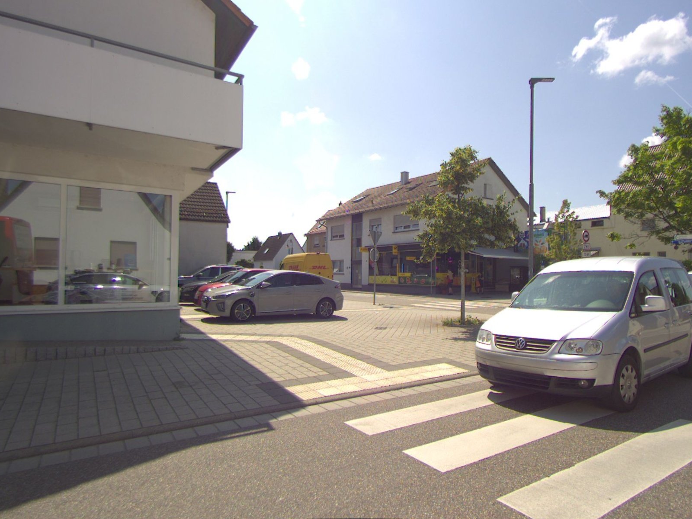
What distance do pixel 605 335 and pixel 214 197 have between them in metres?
22.1

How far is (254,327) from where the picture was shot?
416 inches

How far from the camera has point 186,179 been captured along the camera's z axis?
32.9 feet

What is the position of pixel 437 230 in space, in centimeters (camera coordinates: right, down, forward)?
(256, -77, 1176)

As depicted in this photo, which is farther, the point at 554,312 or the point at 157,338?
the point at 157,338

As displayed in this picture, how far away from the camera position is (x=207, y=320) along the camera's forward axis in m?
11.8

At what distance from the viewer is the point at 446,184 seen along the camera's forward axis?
12411 millimetres

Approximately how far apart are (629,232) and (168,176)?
40304 millimetres

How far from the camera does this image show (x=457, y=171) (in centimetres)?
1249

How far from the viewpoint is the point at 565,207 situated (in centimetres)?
2313

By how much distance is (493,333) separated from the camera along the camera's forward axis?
5.59 metres

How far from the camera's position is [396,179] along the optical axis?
139 feet

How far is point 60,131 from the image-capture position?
7.01 metres

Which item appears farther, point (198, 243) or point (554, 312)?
point (198, 243)

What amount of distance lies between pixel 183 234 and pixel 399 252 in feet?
74.3

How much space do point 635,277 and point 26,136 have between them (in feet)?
31.5

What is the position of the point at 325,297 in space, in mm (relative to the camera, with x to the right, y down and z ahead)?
(-639, 1167, 13694)

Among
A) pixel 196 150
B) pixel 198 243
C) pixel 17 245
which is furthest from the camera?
pixel 198 243

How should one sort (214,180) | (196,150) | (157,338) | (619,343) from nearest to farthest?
(619,343)
(196,150)
(157,338)
(214,180)

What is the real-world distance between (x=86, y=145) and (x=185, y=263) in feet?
46.3

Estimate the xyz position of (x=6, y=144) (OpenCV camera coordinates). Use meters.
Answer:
(-5.89, -1.92, 7.61)

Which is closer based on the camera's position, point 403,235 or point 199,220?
point 199,220

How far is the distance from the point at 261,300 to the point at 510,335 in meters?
8.57
